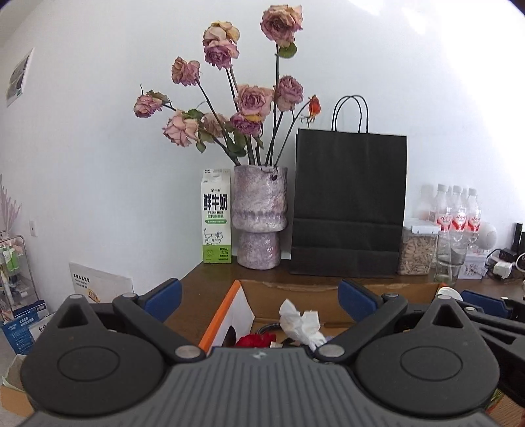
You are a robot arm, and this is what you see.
Operator: To grasp the milk carton, what opening width is needed?
Robot: Around 6.9 cm
Operator: How far away does the black paper bag sit from the point where this was shot?
Robot: Around 50.2 cm
Operator: What length does the milk carton have?
Robot: Around 23.3 cm
Operator: Distance of the white tissue from the lens?
Robot: Around 21.1 cm
Operator: How far into the scene is the milk carton, counting from the camera?
Robot: Around 57.5 cm
